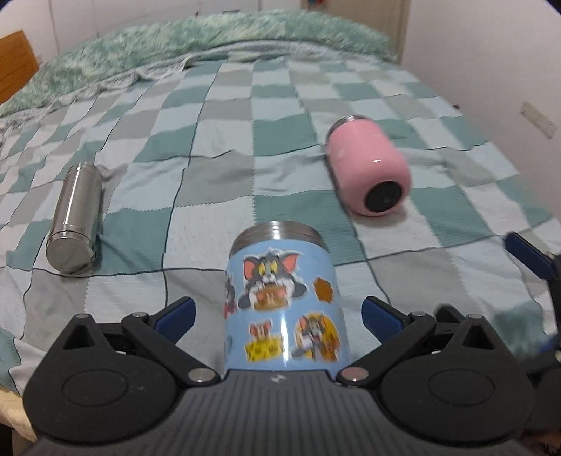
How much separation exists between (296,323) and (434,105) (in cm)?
63.0

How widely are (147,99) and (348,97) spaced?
1.615ft

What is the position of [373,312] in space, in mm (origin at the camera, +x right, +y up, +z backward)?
(49, -41, -127)

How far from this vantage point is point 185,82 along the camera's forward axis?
58.8 centimetres

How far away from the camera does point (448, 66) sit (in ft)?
4.292

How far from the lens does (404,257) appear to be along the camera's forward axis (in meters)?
0.253

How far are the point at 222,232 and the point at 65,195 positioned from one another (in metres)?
0.216

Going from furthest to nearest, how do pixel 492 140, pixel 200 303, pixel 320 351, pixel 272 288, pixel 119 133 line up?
pixel 492 140 > pixel 119 133 > pixel 200 303 > pixel 272 288 > pixel 320 351

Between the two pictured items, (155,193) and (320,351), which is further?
(155,193)

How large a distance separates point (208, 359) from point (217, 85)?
1.979ft

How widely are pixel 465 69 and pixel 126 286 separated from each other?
204.4 centimetres

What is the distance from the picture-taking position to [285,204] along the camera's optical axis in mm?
300

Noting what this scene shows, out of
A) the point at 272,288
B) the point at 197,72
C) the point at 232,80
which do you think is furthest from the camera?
the point at 197,72

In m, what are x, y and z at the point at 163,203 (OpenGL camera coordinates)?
(-0.146, 0.037, -0.306)

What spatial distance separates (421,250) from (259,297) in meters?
0.201

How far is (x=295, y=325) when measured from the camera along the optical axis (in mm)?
135

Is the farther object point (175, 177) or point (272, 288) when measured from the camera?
point (175, 177)

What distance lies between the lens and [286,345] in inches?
5.06

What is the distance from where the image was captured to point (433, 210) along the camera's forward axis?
0.297 metres

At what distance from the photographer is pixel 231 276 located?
0.562 ft

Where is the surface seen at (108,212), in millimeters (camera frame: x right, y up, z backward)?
(-226, 28, -292)

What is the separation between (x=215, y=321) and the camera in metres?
0.209

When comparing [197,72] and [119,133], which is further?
[197,72]
